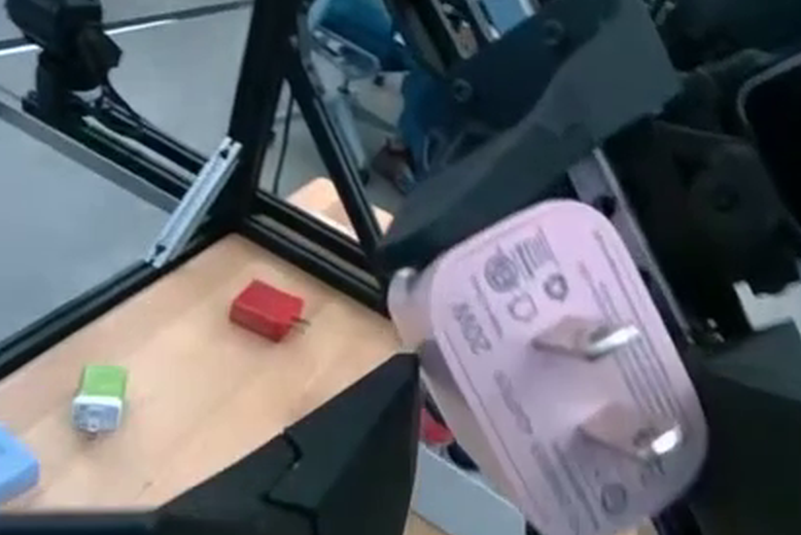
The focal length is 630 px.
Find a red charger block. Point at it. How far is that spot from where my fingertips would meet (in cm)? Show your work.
Where the fingertips would meet: pixel (547, 382), depth ≈ 10.9 cm
Red charger block: pixel (265, 312), depth ≈ 61.9 cm
Forward = object depth - fingertip depth = 61.9 - 10.9 = 51.0 cm
Right of the fingertips ≈ -22.7 cm
Down from the fingertips ≈ 1.8 cm
Straight-line distance = sqrt(forward^2 + right^2 + down^2) = sqrt(51.0^2 + (-22.7)^2 + 1.8^2) = 55.9 cm
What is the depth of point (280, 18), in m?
0.590
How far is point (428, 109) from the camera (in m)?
0.154
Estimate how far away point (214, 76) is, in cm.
267.5
